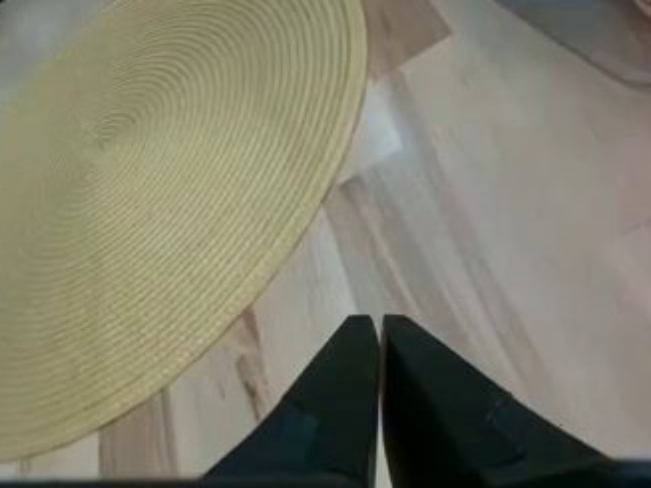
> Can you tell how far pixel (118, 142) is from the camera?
About 40.3 centimeters
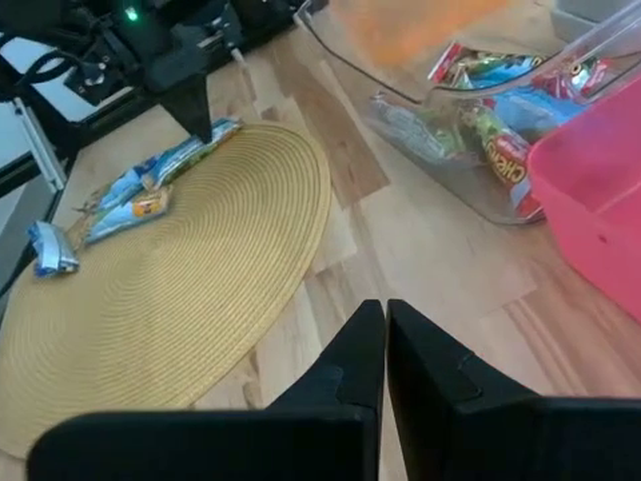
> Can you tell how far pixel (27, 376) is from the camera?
About 38.1 centimeters
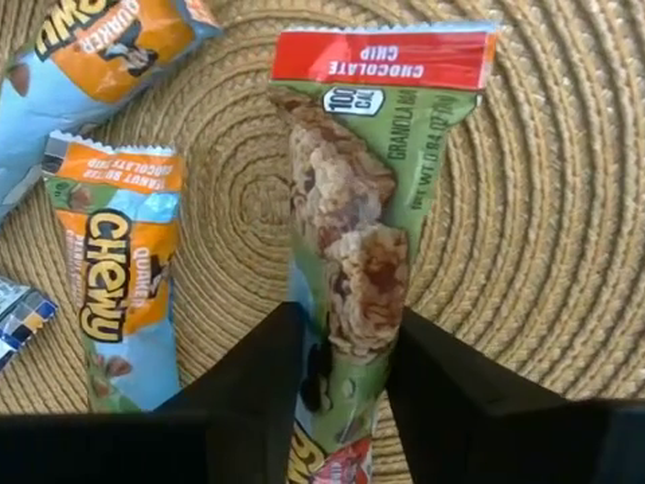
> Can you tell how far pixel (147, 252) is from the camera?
About 10.7 centimeters
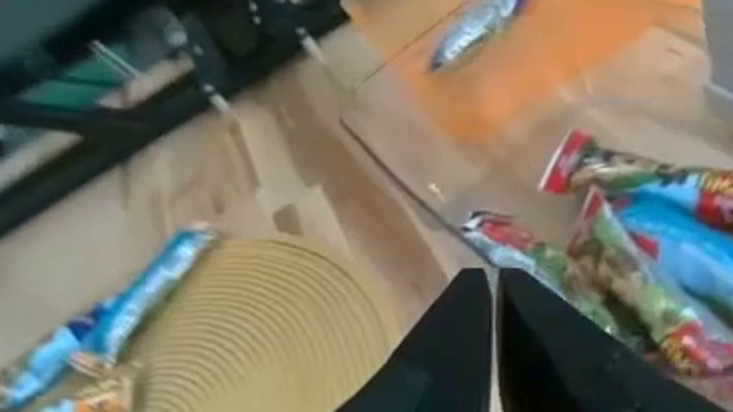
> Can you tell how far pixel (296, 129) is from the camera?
About 57.6 centimeters
